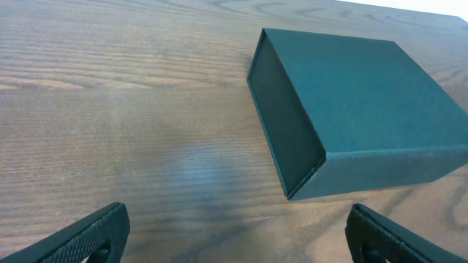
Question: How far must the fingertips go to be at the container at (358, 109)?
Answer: 177mm

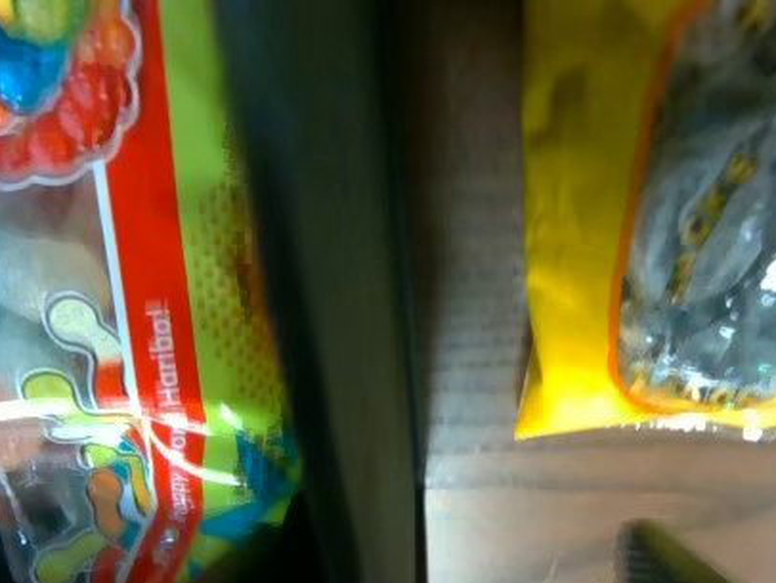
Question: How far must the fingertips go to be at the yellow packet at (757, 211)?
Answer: 69mm

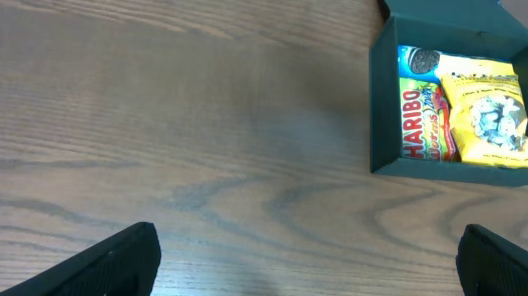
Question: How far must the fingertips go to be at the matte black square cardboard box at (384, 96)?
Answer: 326mm

